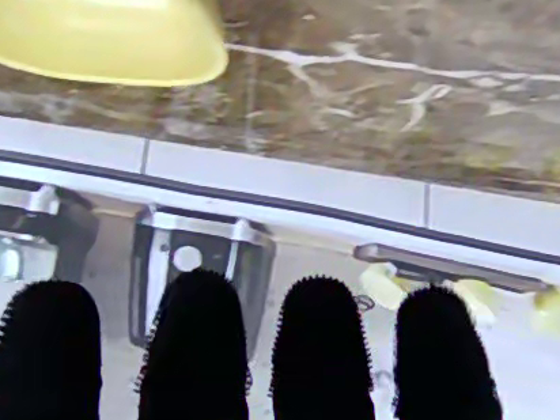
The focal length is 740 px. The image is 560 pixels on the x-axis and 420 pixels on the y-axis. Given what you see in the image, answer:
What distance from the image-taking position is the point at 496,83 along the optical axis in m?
0.33

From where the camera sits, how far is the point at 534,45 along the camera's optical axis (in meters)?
0.29

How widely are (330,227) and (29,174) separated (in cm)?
23.3

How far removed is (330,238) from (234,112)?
211 millimetres

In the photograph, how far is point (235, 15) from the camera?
302mm

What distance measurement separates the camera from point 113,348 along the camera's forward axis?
1.814ft

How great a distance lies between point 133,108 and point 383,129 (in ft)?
0.47

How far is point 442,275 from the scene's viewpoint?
24.60 inches

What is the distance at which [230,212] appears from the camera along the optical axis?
1.936 ft

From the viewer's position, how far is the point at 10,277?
22.18 inches

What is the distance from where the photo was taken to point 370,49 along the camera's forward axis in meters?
0.32

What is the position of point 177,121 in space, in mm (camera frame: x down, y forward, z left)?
(-51, 455, 60)

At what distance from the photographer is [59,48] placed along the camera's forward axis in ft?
0.90

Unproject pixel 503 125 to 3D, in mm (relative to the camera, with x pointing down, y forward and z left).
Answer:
(-44, 383, -117)

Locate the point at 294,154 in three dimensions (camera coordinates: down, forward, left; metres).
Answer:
(-0.035, 0.489, -0.011)

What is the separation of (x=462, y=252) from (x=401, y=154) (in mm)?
200
